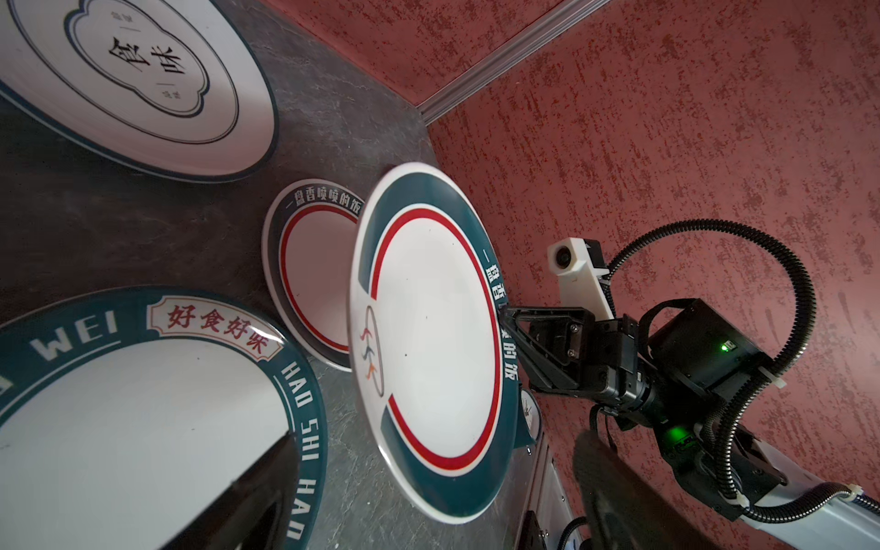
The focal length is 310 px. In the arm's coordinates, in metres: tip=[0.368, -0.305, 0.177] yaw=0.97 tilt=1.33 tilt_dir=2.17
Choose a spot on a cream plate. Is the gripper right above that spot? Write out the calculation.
Cream plate: at (432, 356)
Going straight down, the gripper lands at: (182, 490)
Error right in the image ≈ 0.049 m
Error up in the image ≈ 0.056 m
Image right, in the arm's axes = (cos(yaw), sin(yaw)) = (cos(0.97), sin(0.97)) = (0.565, 0.825)
Image up, in the arm's axes = (-sin(yaw), cos(yaw)) = (-0.825, 0.565)
Move = error right × image right + error up × image up = 0.049 × (0.565, 0.825) + 0.056 × (-0.825, 0.565) = (-0.019, 0.072) m
Target = tip + move = (0.368, -0.305) + (-0.019, 0.072) = (0.349, -0.233) m
Length of the move = √((-0.019)² + 0.072²) = 0.074 m
Lined up (within 0.02 m)? 0.074 ≥ 0.02, so no
